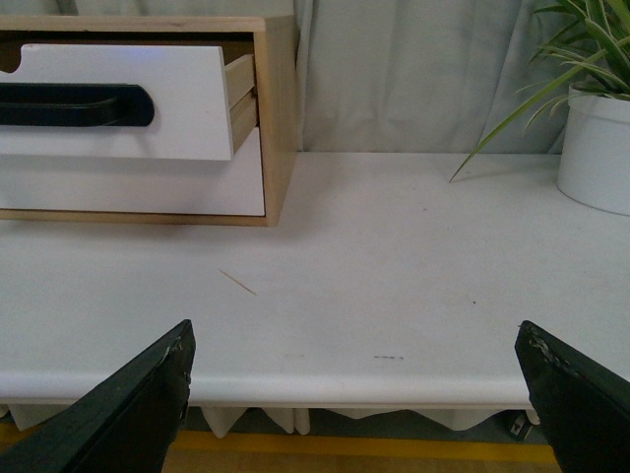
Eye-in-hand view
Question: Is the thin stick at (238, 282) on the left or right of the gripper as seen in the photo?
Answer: Left.

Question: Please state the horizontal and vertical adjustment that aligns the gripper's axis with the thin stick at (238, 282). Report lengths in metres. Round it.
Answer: Left by 0.08 metres, then down by 0.14 metres.

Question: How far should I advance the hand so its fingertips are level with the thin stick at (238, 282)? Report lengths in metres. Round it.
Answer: 0.21 metres.

